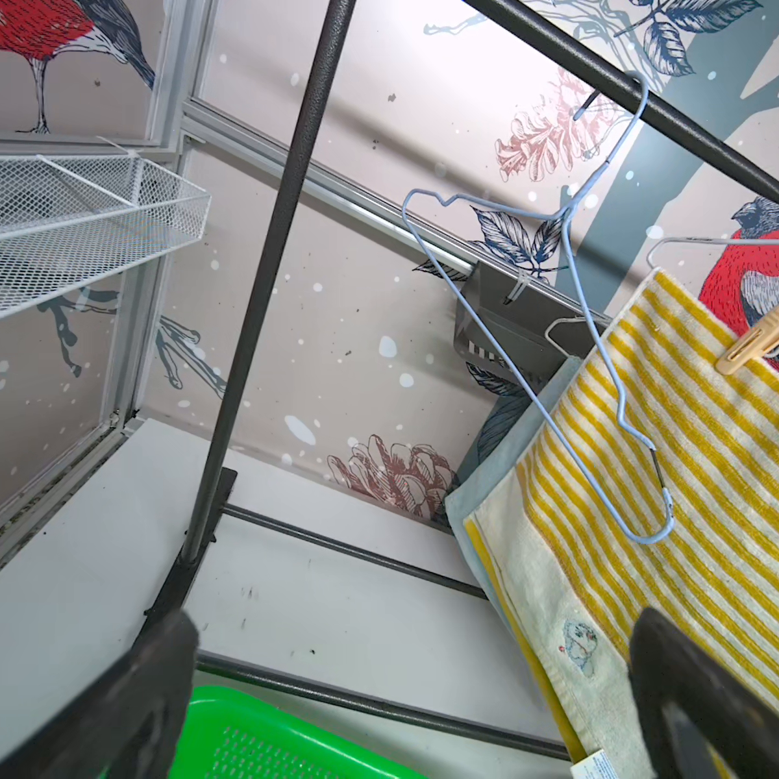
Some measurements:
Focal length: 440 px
the green basket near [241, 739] lateral offset from jaws ... left: 0.13 m
camera range to the black rack near [570, 60] ... 0.30 m
hand-cam up/down offset from the gripper's centerline to the black rack near [570, 60] ... up: 0.14 m
